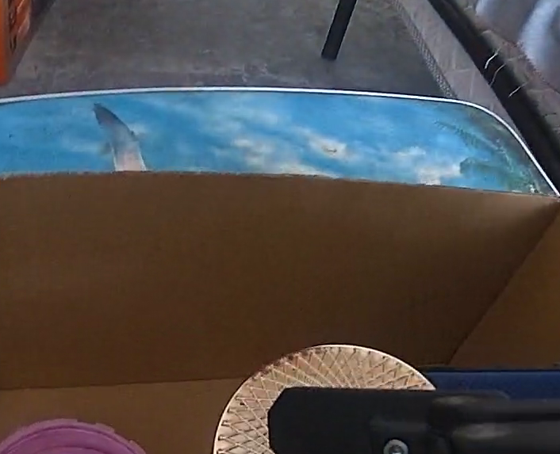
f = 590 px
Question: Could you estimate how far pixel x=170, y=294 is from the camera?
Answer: roughly 20.2 centimetres

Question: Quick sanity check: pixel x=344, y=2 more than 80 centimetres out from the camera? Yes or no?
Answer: yes

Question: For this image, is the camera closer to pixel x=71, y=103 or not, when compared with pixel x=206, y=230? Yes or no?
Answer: no

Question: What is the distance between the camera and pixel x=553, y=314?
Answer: roughly 20.3 centimetres

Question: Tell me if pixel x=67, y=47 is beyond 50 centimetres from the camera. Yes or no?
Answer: yes

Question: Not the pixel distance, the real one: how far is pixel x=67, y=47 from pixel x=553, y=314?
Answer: roughly 127.4 centimetres

